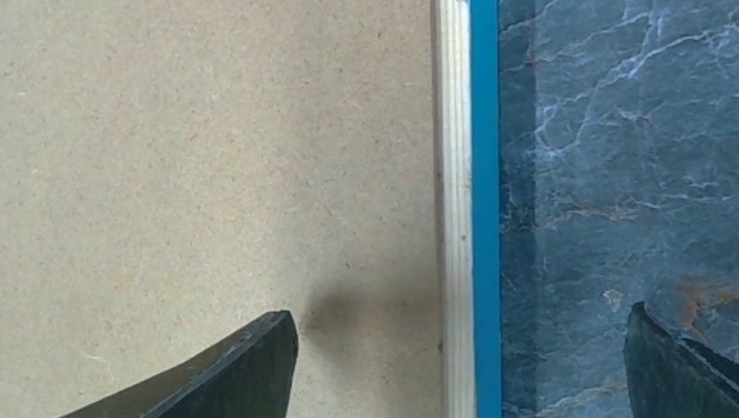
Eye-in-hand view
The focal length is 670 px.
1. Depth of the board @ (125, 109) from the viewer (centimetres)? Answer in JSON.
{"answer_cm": 19.7}
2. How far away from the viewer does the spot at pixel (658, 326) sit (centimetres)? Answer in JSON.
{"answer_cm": 12.1}
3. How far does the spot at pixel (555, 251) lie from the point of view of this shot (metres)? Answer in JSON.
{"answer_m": 0.153}
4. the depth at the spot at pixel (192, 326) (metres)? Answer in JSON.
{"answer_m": 0.192}
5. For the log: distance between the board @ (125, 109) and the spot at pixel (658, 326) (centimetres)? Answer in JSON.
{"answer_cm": 15.2}
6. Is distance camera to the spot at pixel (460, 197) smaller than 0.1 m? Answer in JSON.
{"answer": false}
